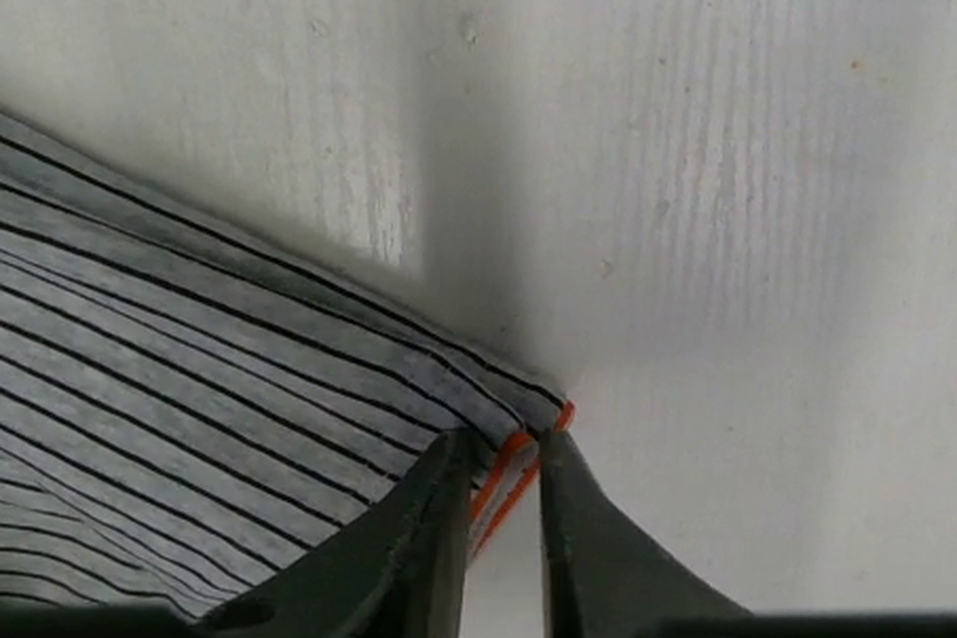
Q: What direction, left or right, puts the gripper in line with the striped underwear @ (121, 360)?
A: Left, as far as I can tell.
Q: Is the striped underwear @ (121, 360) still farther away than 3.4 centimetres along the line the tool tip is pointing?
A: no
